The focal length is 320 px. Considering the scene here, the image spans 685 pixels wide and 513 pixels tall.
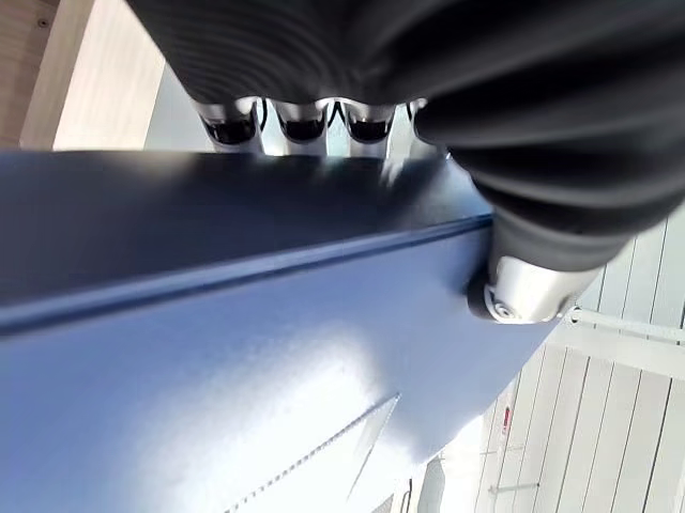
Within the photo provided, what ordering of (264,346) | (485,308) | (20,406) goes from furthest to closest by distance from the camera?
(485,308)
(264,346)
(20,406)

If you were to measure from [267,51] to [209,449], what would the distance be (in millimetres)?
89

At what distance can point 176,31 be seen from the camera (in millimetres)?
63

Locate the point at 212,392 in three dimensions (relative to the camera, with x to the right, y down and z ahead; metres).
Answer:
(-0.029, 0.027, 0.068)

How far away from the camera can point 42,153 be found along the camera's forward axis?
7.2 centimetres

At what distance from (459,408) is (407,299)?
13.5cm

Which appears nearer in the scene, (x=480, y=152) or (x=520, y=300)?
(x=480, y=152)

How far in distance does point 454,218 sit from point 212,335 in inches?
2.50

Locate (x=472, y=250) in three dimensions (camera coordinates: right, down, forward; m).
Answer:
(0.033, -0.004, 0.090)

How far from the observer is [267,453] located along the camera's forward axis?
94 mm

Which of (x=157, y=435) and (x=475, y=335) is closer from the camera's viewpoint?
(x=157, y=435)

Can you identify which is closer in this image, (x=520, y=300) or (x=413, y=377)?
(x=520, y=300)

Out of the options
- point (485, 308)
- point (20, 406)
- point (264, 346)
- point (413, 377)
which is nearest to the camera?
point (20, 406)

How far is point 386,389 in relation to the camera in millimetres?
114

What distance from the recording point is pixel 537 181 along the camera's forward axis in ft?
0.201

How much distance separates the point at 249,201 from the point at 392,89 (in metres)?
0.038

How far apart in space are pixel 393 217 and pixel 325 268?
26 millimetres

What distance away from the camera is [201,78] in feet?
0.243

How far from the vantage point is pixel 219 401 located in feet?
0.232

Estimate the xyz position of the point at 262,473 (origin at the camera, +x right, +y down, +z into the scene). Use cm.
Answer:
(-2.7, 6.3, 9.9)

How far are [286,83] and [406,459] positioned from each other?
0.199 m

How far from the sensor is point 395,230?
0.247 ft

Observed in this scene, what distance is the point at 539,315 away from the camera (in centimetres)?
9.0
